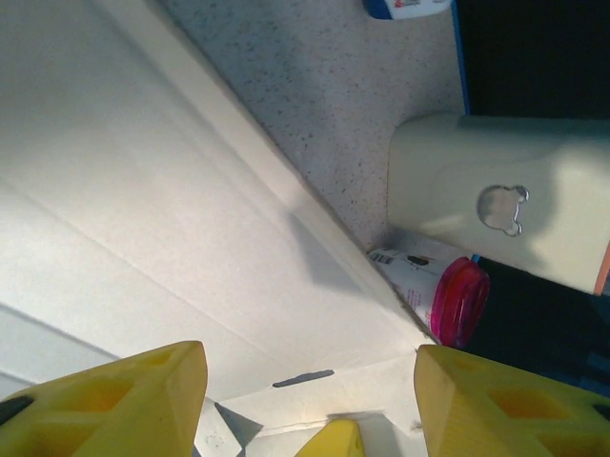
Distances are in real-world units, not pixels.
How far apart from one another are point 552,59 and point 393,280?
0.323 m

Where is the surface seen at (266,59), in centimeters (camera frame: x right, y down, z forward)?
(-2.5, -11.1, 24.4)

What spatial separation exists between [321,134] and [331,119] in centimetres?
1.6

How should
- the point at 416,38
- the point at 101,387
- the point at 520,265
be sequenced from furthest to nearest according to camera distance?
the point at 416,38 > the point at 520,265 > the point at 101,387

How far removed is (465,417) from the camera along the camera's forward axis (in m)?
0.065

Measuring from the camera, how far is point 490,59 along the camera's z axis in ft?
1.537

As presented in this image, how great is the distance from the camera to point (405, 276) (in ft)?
1.202

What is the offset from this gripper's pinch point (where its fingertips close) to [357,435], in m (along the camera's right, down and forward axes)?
(0.026, 0.072, 0.095)

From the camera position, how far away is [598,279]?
28.7 centimetres

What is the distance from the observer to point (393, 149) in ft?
1.258

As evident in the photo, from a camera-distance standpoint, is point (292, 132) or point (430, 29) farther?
point (430, 29)

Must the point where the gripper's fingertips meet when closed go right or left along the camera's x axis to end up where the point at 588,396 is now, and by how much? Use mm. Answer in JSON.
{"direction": "right", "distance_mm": 49}

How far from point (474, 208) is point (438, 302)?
92 millimetres

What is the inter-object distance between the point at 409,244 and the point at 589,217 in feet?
0.730

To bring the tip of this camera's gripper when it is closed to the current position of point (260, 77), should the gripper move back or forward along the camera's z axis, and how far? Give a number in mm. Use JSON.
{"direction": "forward", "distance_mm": 152}

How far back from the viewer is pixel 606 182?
0.858 ft

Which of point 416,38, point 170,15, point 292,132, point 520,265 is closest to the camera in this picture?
point 170,15

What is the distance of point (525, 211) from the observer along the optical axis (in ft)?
1.008

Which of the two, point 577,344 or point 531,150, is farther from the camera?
point 577,344

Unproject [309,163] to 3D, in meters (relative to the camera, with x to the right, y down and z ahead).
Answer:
(0.004, -0.052, 0.301)

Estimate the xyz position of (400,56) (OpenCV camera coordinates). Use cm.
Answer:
(9.3, -16.7, 35.8)

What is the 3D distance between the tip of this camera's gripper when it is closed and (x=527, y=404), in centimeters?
4.7

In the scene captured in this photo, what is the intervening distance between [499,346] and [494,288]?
118mm

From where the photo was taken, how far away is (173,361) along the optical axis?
0.256 feet

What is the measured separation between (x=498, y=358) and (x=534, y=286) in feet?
0.522

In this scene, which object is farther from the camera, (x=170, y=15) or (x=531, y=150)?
(x=531, y=150)

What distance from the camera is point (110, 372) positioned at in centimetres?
7.3
